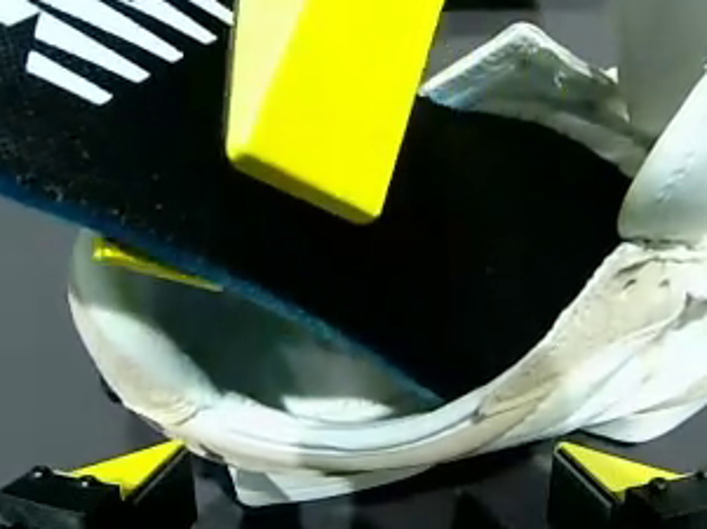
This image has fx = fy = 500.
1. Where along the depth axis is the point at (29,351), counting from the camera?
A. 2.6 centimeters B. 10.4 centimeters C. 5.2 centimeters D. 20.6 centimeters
D
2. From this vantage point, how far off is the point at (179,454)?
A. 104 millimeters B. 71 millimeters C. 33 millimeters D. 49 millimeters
A
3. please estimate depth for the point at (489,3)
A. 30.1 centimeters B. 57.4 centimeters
A
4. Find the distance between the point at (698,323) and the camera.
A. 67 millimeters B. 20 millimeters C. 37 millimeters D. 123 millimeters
D
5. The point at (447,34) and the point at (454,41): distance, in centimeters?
0.8 centimeters
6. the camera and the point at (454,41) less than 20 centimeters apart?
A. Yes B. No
B
